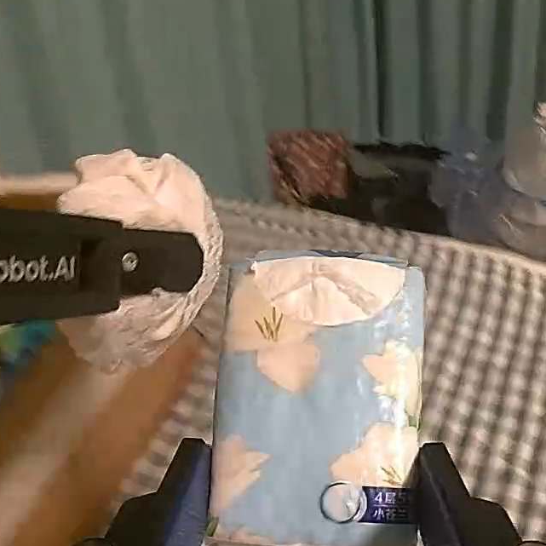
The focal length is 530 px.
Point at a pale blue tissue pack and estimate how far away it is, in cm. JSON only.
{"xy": [321, 358], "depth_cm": 12.6}
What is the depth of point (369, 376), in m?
0.124
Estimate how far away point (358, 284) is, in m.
0.133
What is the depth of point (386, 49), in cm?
181.5
